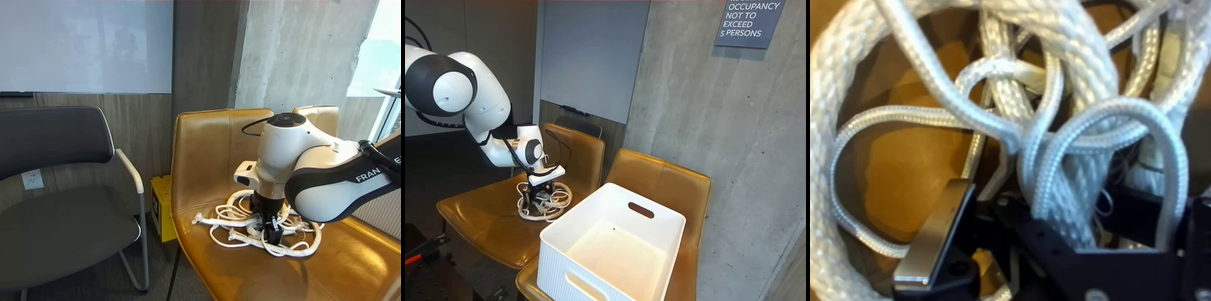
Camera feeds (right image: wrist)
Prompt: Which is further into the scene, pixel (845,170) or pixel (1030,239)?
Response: pixel (845,170)

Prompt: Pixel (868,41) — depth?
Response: around 12.7 centimeters

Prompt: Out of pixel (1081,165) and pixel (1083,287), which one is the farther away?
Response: pixel (1081,165)

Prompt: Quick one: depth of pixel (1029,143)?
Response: around 12.1 centimeters

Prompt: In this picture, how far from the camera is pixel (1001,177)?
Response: around 14.1 centimeters

